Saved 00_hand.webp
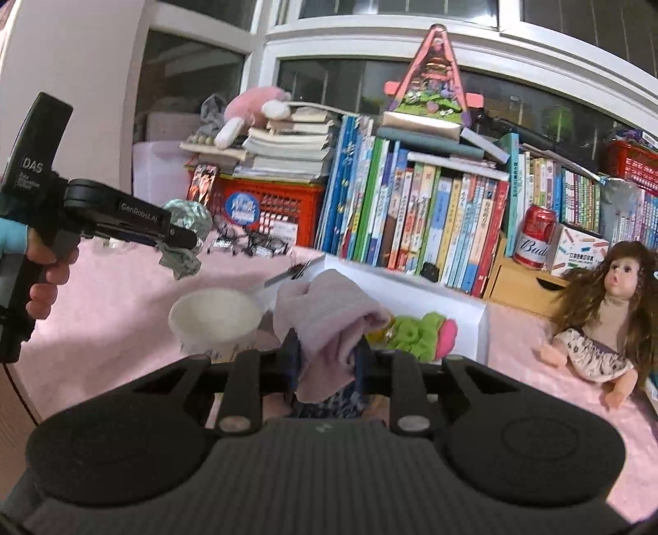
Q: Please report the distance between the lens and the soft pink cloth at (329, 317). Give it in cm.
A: about 12.5 cm
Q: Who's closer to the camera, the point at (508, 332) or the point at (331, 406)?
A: the point at (331, 406)
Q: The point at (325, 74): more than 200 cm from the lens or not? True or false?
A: false
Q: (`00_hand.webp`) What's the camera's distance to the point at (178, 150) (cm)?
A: about 67.8 cm
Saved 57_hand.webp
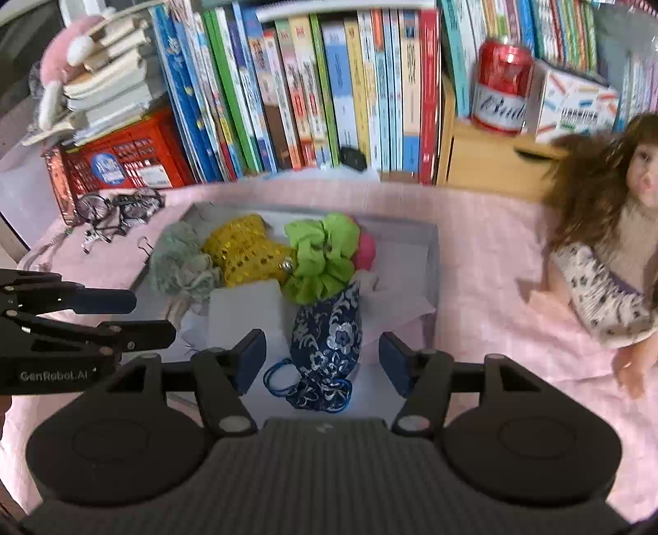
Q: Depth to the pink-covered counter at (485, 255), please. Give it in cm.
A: about 29.5 cm
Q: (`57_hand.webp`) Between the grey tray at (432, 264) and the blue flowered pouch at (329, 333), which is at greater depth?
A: the grey tray
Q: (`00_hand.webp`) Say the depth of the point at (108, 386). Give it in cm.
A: about 22.3 cm
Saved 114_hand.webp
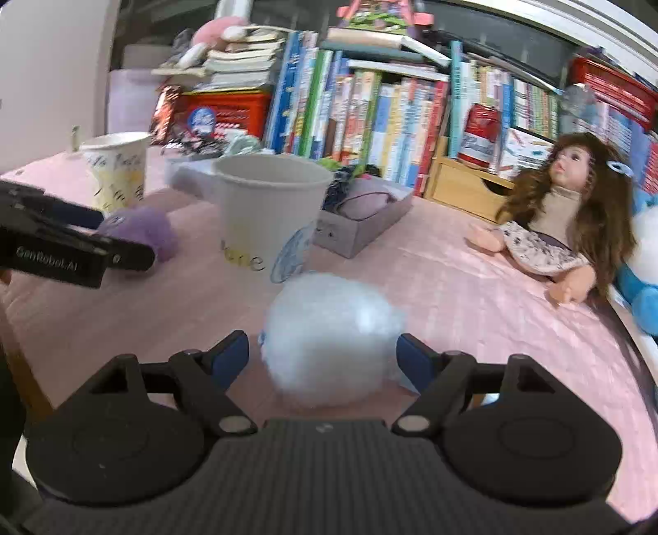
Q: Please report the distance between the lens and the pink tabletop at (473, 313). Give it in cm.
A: about 23.8 cm
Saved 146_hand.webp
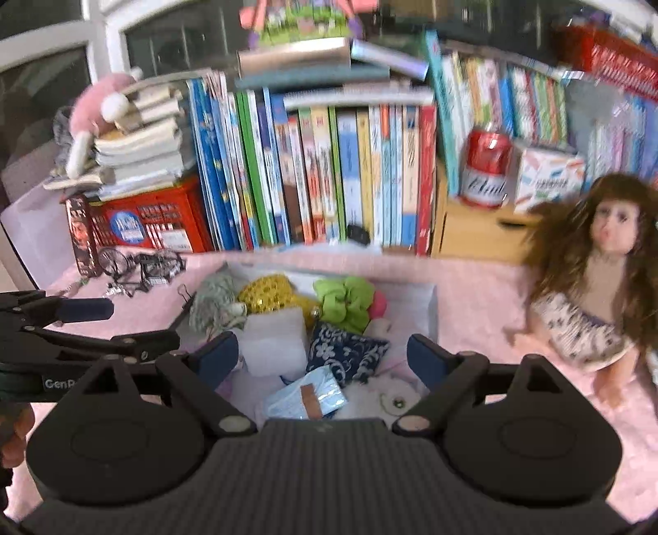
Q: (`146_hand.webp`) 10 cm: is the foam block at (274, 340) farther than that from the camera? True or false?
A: true
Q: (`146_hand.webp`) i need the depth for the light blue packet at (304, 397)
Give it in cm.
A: about 24.4 cm
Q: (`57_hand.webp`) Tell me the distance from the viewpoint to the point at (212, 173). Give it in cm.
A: about 44.0 cm
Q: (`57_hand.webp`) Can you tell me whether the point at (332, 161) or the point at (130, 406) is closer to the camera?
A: the point at (130, 406)
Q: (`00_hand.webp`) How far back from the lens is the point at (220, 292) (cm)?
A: about 25.9 cm
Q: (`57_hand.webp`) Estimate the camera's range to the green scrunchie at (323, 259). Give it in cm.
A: about 26.2 cm
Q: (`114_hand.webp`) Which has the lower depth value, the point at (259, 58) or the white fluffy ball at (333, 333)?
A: the white fluffy ball at (333, 333)
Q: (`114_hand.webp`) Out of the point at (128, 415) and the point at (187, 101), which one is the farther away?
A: the point at (187, 101)
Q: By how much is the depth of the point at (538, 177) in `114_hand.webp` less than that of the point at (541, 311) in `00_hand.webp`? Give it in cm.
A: 13.1 cm
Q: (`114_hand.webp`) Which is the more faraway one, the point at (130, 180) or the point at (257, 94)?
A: the point at (257, 94)
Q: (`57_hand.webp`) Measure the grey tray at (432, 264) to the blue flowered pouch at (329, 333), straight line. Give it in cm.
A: about 12.6 cm
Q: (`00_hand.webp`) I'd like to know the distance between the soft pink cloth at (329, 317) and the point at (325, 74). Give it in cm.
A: about 93.8 cm
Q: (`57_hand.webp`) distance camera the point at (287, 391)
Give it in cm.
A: about 22.7 cm
